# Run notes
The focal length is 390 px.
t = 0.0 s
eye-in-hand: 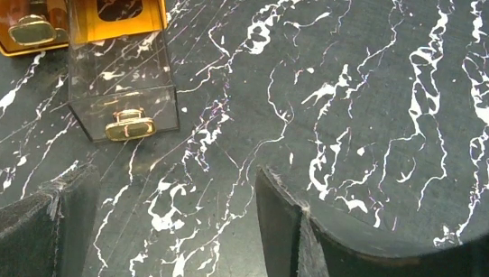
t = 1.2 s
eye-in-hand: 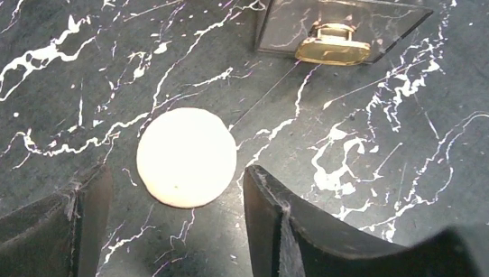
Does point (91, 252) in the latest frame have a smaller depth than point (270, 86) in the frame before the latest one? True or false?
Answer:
true
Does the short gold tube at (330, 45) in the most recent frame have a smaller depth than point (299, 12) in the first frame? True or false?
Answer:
true
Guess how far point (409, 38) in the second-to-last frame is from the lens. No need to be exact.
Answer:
around 408 millimeters
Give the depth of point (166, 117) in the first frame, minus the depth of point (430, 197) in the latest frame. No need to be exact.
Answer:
65 millimeters
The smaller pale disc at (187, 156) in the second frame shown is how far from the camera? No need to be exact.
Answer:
around 224 millimeters
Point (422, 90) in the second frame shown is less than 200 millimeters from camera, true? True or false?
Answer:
false
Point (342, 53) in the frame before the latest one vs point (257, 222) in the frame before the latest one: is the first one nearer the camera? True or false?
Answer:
false
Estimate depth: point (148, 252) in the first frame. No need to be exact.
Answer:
around 290 millimeters
